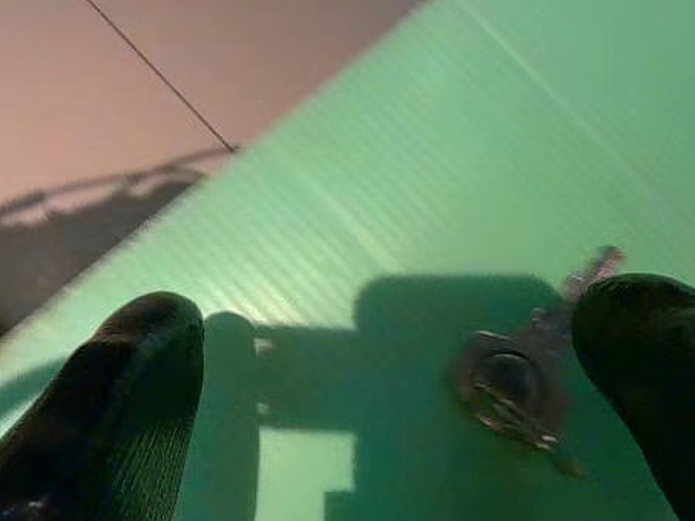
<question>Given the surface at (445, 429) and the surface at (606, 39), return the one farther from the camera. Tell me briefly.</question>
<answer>Farther: the surface at (606, 39)</answer>
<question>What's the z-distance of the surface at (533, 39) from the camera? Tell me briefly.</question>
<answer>5.7 inches, roughly.</answer>
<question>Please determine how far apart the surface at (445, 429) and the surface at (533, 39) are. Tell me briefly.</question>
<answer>~3.6 inches</answer>
